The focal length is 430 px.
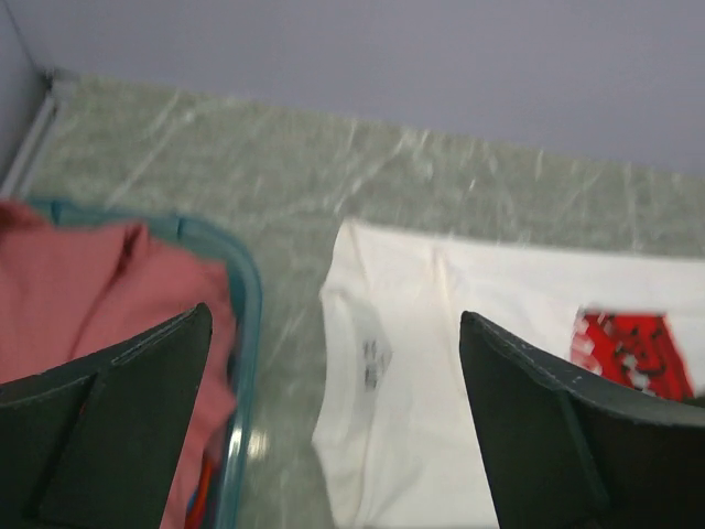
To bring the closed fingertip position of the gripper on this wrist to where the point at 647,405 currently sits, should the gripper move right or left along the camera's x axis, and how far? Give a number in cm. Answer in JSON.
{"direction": "right", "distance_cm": 5.6}

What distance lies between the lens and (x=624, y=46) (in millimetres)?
501

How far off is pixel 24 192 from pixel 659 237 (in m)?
0.787

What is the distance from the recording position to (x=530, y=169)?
2.004ft

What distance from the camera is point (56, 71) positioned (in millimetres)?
529

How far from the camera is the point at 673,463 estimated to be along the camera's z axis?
52 mm

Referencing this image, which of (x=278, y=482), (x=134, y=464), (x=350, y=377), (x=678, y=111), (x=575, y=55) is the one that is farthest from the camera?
(x=678, y=111)

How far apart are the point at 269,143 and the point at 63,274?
0.981 feet

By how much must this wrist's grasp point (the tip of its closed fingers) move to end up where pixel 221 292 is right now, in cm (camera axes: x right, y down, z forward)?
(-9.4, 0.2, 18.4)

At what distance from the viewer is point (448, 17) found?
18.61 inches

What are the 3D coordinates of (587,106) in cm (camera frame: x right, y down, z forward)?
(31.8, -21.6, 57.4)

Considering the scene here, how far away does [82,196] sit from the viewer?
0.444 meters

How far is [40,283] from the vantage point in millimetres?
290

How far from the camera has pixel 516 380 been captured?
0.321 ft

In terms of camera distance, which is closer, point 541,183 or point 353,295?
point 353,295

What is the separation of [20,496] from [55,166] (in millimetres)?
488

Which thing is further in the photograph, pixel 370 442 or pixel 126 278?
pixel 370 442

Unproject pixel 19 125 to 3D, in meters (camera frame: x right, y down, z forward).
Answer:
(-0.385, -0.165, 0.494)

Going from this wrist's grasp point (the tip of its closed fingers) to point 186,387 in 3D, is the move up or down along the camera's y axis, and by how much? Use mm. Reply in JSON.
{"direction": "down", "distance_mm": 18}

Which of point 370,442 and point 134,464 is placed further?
point 370,442

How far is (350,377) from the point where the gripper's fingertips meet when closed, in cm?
27.7

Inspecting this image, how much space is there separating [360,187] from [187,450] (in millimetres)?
353

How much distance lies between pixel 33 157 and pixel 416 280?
0.443 meters

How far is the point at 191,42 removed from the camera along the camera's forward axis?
1.635 ft

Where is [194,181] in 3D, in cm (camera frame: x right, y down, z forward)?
(-17.5, -9.6, 48.2)

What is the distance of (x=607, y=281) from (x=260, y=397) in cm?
44.4

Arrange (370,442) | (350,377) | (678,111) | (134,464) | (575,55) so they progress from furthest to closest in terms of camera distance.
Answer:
(678,111)
(575,55)
(350,377)
(370,442)
(134,464)
